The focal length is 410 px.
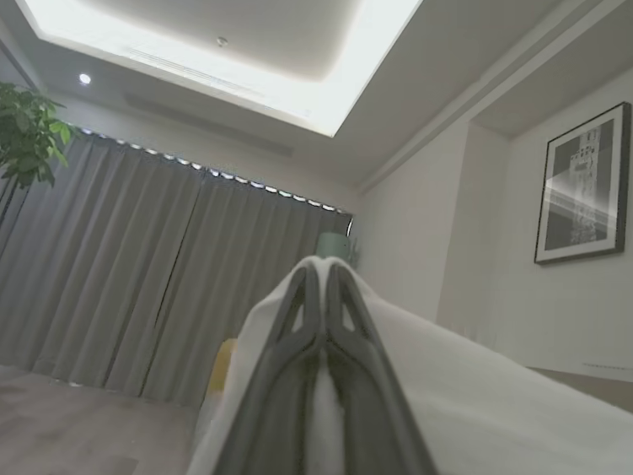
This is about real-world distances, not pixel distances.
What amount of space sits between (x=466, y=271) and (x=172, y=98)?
269.7 centimetres

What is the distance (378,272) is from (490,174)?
41.67 inches

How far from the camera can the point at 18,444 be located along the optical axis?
184.6cm

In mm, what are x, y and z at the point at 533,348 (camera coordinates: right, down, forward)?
(914, 465, 1708)

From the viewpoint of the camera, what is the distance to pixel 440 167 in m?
2.51

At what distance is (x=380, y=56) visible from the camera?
233.8cm

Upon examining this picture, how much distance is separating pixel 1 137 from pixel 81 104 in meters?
1.13

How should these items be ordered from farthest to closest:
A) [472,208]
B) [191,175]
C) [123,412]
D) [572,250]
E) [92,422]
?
[191,175], [123,412], [92,422], [472,208], [572,250]

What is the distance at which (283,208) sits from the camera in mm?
3993

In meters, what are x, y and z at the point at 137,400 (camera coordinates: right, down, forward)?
(-1.417, 1.292, 3.233)

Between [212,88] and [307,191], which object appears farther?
[307,191]

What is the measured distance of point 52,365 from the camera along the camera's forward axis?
3.25 meters

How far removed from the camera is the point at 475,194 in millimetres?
2212

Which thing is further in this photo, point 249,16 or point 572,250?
point 249,16

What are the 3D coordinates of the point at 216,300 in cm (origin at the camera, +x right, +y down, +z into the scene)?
(-89.1, 56.3, 366.7)

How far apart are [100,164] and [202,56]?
1.52 metres

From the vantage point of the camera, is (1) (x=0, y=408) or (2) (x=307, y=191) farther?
(2) (x=307, y=191)

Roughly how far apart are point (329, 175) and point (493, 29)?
2199 millimetres

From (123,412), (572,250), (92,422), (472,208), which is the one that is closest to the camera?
(572,250)

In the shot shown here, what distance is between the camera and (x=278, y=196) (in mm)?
4004

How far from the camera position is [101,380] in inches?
130.10

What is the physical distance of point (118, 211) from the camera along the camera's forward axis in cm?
360.8

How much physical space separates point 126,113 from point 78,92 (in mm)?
421
